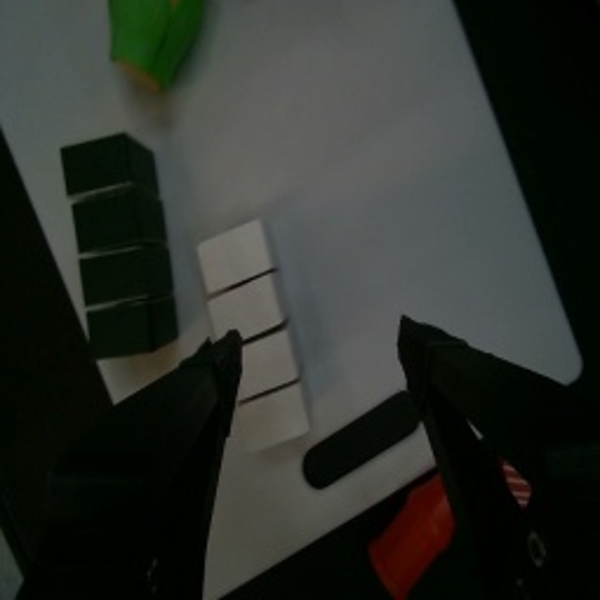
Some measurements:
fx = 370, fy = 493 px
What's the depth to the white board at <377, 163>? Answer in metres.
The white board at <377, 163> sits about 0.225 m away.
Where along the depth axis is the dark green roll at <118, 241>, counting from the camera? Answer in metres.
Its depth is about 0.198 m.
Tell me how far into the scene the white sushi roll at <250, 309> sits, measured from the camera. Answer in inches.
Its depth is about 7.9 in.
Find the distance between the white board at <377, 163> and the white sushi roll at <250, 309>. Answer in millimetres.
About 103 mm, straight-line.
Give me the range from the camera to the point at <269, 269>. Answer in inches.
Maybe 7.9 in.
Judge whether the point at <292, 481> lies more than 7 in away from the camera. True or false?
True
